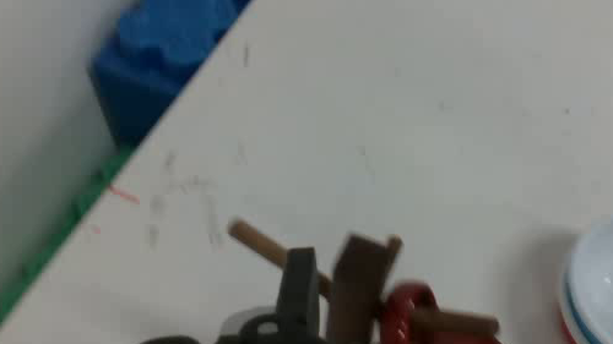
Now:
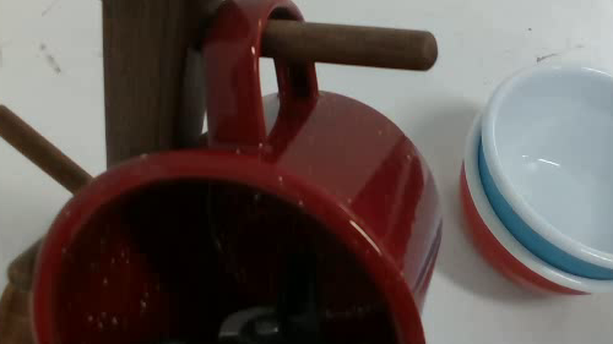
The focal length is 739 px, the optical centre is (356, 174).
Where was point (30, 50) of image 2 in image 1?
hidden
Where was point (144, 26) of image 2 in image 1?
[347, 309]
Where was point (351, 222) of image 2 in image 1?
out of view
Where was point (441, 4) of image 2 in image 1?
[536, 148]
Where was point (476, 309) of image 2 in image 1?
out of view
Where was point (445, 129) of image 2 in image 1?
[546, 256]
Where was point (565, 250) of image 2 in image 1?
out of view
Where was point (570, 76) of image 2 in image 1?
out of view
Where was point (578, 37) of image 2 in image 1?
out of view
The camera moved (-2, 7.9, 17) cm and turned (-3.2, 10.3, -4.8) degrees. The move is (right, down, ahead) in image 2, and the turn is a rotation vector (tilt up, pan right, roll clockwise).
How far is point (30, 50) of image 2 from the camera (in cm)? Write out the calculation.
Same point in image 1: hidden, so can't triangulate
Depth ≈ 47.1 cm
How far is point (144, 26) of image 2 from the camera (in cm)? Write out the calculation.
Same point in image 1: (347, 309)
Lens distortion: small
With the camera's turn undone = (347, 309) rotated by (3.2, -10.3, 4.8) degrees = (203, 262)
Parallax in y = 262 - 26 = 236 px
Pixels from centre = 262 - 174 = 88 px
Depth = (focal length · move down - pixels from centre · move ahead) / parallax = (739 · 7.9 - 88 · 17) / 236 = (5838.1 - 1496) / 236 = 4342.1 / 236 = 18.4 cm
